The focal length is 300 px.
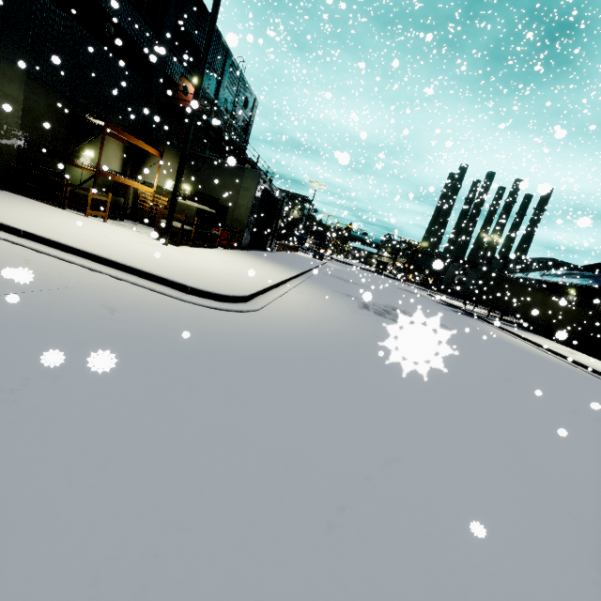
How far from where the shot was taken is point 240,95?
29766mm

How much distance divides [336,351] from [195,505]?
4375 mm

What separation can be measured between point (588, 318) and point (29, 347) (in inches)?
1398

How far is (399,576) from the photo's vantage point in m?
2.00

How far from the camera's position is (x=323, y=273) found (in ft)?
80.0

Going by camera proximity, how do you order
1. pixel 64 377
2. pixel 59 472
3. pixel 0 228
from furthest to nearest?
pixel 0 228, pixel 64 377, pixel 59 472

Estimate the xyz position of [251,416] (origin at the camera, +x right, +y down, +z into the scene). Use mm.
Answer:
(-525, 1234, 3197)

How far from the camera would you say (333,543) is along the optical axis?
2.09 m

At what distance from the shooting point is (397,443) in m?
3.53

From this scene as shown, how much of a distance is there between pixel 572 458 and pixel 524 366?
769 cm

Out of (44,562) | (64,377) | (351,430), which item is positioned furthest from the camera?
(351,430)

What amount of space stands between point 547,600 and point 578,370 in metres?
17.1

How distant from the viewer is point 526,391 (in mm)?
7727

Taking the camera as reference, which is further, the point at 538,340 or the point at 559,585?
the point at 538,340

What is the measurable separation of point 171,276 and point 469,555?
6.70m

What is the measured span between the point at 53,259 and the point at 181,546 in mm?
6927

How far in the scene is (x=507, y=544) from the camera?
255 cm

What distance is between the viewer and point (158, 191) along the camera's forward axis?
774 inches

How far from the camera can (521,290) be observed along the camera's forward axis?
2608 cm

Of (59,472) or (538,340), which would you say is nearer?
(59,472)

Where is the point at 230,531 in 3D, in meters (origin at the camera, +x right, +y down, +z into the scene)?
(-0.46, 1.51, 1.96)

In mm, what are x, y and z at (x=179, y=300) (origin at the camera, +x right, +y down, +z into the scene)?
(-2519, 10, 6273)

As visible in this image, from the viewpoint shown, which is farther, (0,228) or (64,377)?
(0,228)
